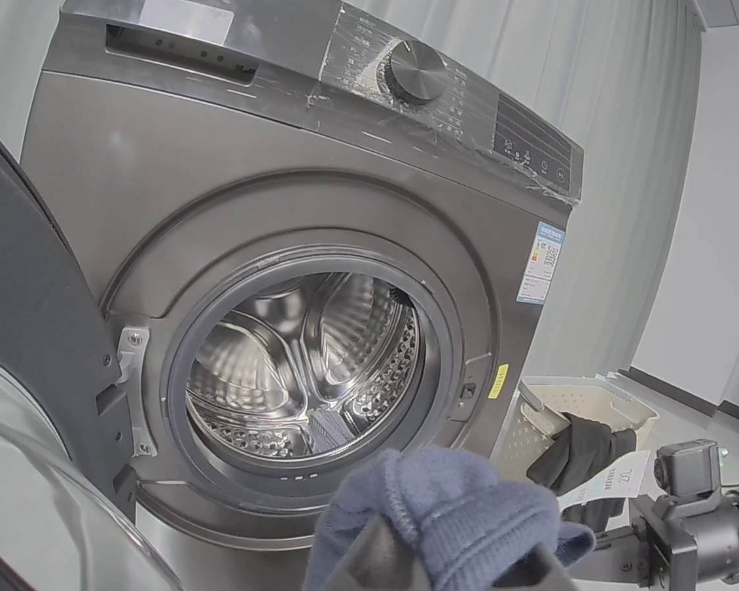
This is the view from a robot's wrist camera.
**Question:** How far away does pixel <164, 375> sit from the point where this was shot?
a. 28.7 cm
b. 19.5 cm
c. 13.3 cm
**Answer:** a. 28.7 cm

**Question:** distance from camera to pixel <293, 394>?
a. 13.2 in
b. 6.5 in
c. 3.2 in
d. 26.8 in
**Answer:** d. 26.8 in

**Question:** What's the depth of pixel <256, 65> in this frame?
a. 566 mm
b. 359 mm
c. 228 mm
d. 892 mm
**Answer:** c. 228 mm

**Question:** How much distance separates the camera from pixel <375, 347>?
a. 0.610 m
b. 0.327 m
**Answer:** a. 0.610 m

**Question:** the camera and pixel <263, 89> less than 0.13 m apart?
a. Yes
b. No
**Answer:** b. No

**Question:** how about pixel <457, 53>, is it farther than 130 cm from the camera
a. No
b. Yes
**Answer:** a. No

